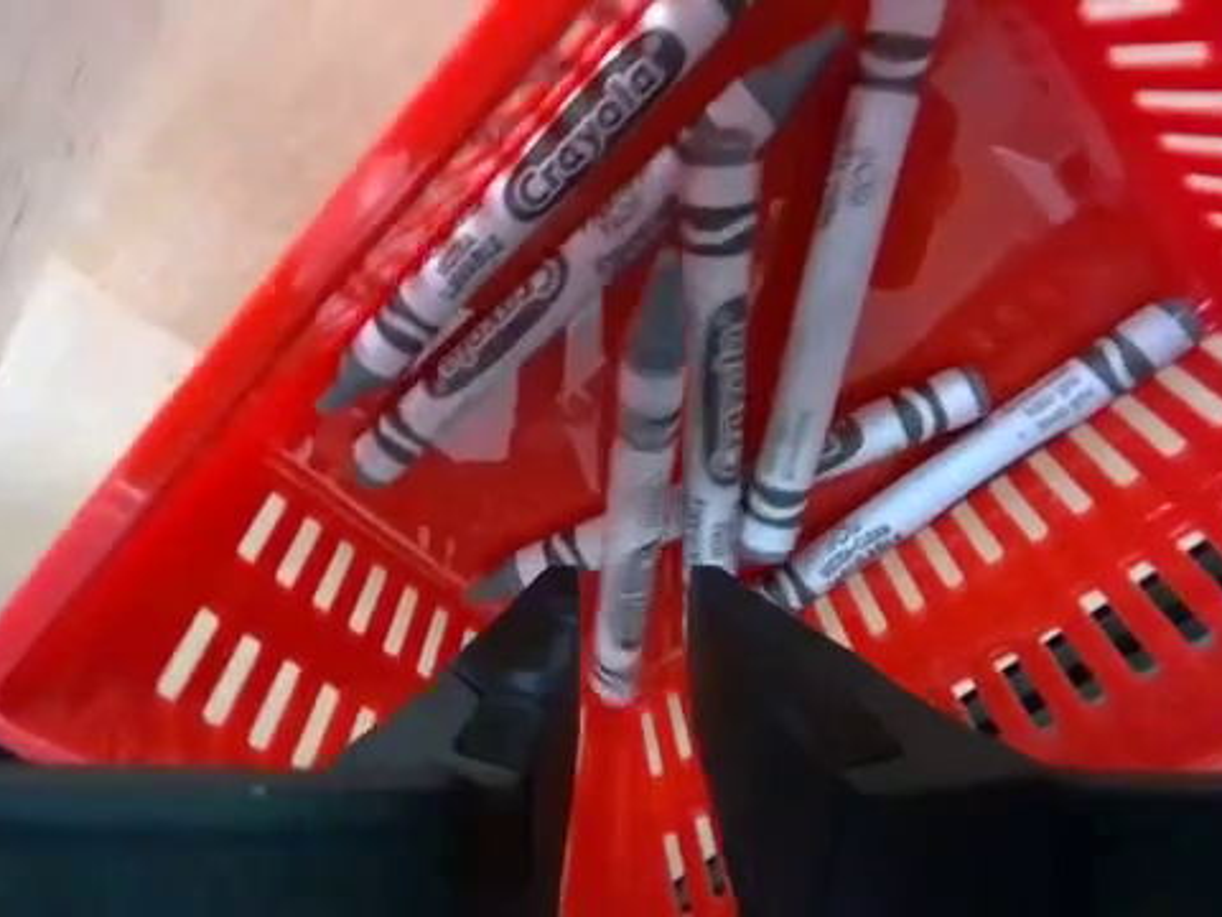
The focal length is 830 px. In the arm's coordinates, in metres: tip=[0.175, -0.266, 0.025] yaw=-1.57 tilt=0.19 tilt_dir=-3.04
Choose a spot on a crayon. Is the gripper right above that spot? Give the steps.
Crayon: at (897, 49)
Going straight down, the gripper lands at: (627, 510)
Error right in the image ≈ 0.031 m
Error up in the image ≈ 0.065 m
Image right, in the arm's axes = (cos(yaw), sin(yaw)) = (cos(-1.57), sin(-1.57)) = (0.001, -1.000)
Image up, in the arm's axes = (-sin(yaw), cos(yaw)) = (1.000, 0.001)
Move = error right × image right + error up × image up = 0.031 × (0.001, -1.000) + 0.065 × (1.000, 0.001) = (0.065, -0.031) m
New position = tip + move = (0.175, -0.266) + (0.065, -0.031) = (0.240, -0.297) m
Length of the move = √(0.065² + (-0.031)²) = 0.072 m
Lined up (within 0.02 m)? 0.072 ≥ 0.02, so no
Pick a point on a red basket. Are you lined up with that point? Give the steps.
Red basket: at (1123, 612)
Going straight down, the gripper lands at: (627, 510)
Error right in the image ≈ 0.065 m
Error up in the image ≈ -0.001 m
Image right, in the arm's axes = (cos(yaw), sin(yaw)) = (cos(-1.57), sin(-1.57)) = (0.001, -1.000)
Image up, in the arm's axes = (-sin(yaw), cos(yaw)) = (1.000, 0.001)
Move = error right × image right + error up × image up = 0.065 × (0.001, -1.000) + (-0.001) × (1.000, 0.001) = (-0.001, -0.065) m
New position = tip + move = (0.175, -0.266) + (-0.001, -0.065) = (0.174, -0.331) m
Length of the move = √((-0.001)² + (-0.065)²) = 0.065 m
Lined up (within 0.02 m)? 0.065 ≥ 0.02, so no
